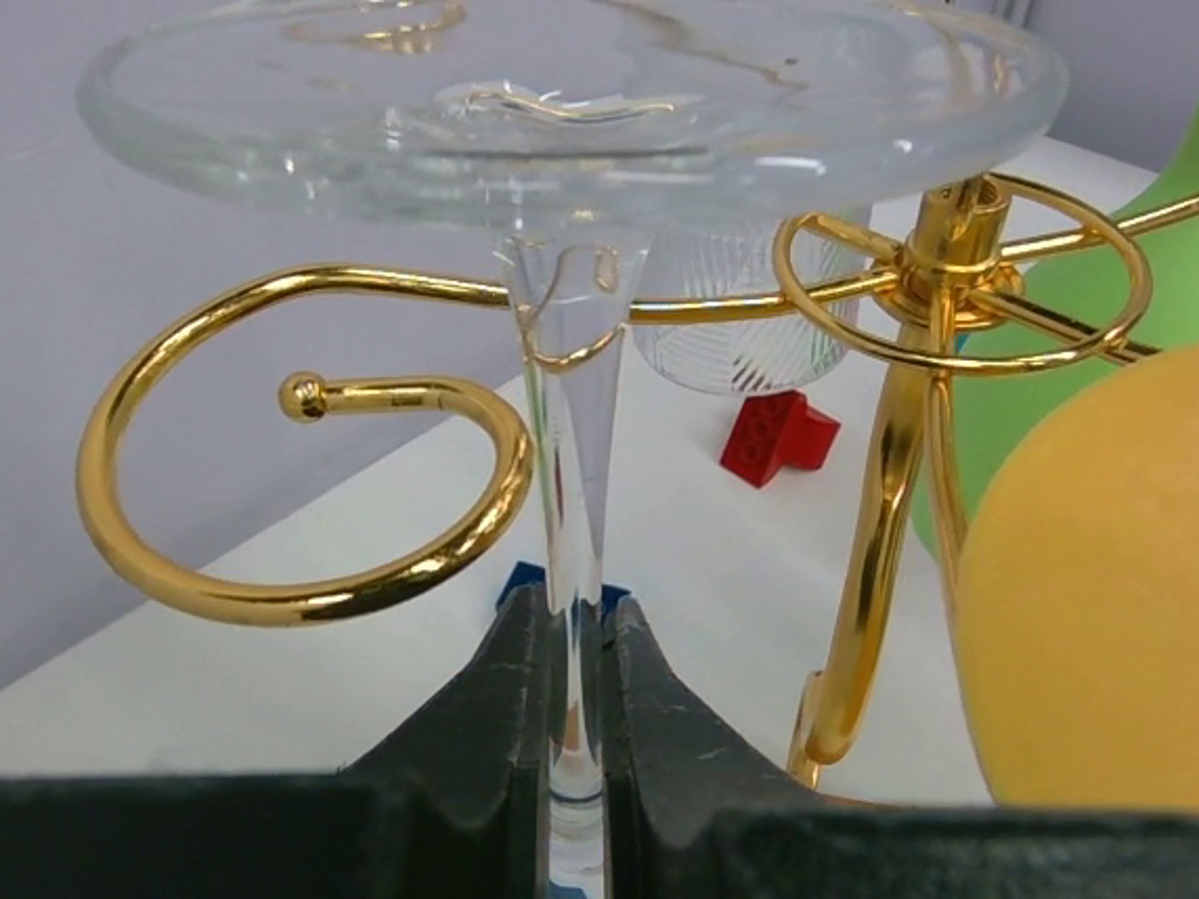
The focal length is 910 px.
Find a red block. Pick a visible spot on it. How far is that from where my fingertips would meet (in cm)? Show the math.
Where the fingertips would meet: at (574, 621), depth ≈ 14.9 cm
Red block: at (785, 434), depth ≈ 53.8 cm
Forward = object depth - fingertip depth = 53.8 - 14.9 = 38.9 cm
Right of the fingertips ≈ 12.5 cm
Down from the fingertips ≈ -6.0 cm
Total distance = √(forward² + right² + down²) = √(38.9² + 12.5² + (-6.0)²) = 41.3 cm
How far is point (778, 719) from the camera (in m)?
0.44
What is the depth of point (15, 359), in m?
0.41
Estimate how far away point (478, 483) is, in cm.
56.2
